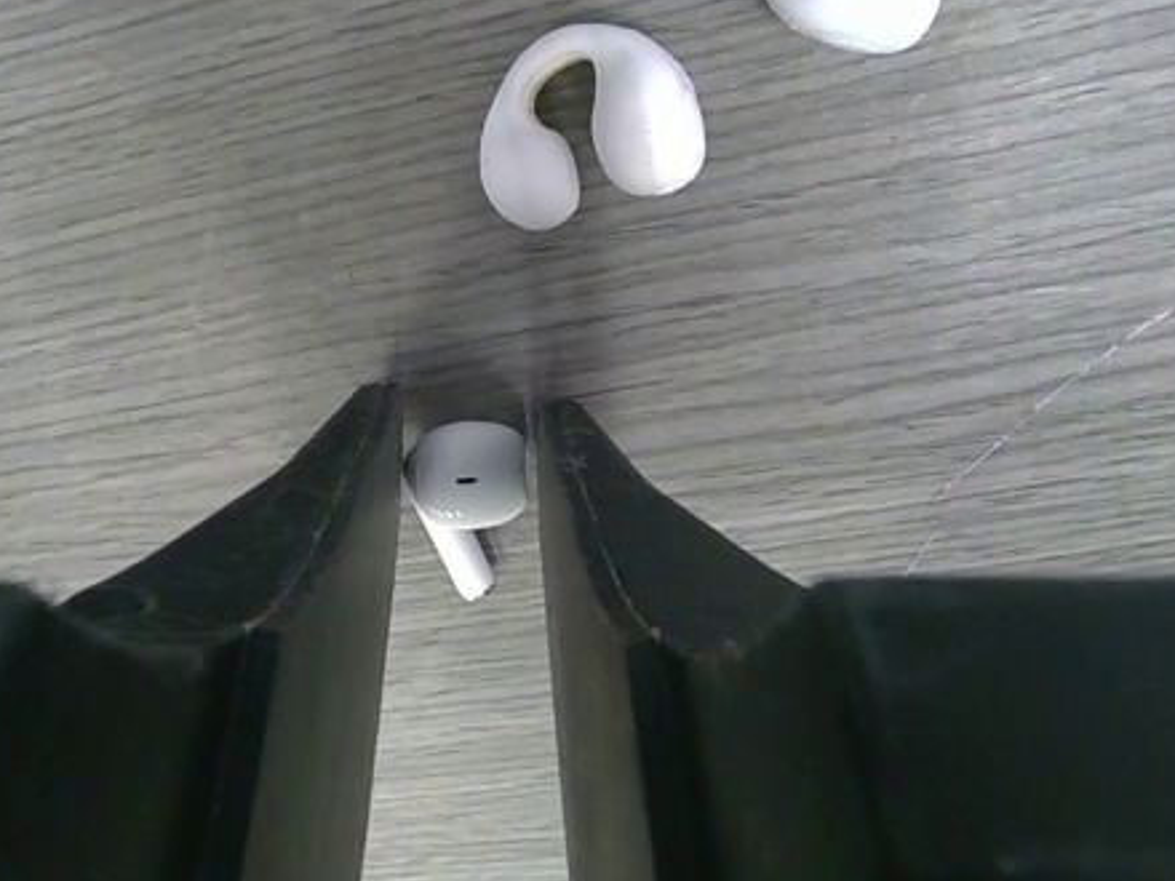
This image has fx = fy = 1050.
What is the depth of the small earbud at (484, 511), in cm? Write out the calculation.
Actual size ≈ 1.5 cm
Edge pixels: (417, 511), (522, 511)
Size in the image = 522 − 417 = 105 px
Depth = focal length × actual size ÷ size in the image = 1050 × 1.5 ÷ 105 = 15.0 cm
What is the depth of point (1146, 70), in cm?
12.2
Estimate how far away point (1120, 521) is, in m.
0.146
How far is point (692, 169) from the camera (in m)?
0.124
